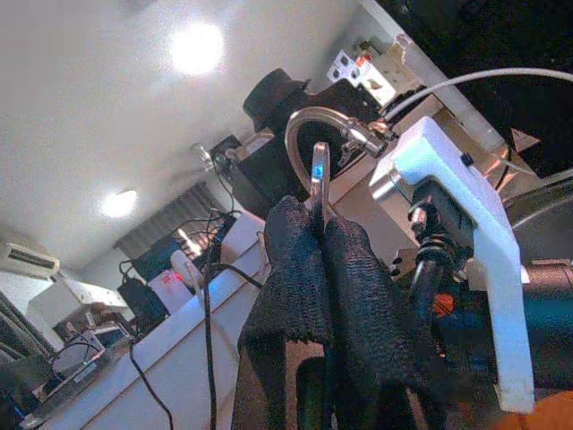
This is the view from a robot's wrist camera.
**Question:** Can you see a thin shiny metal utensil handle? Answer yes or no.
**Answer:** yes

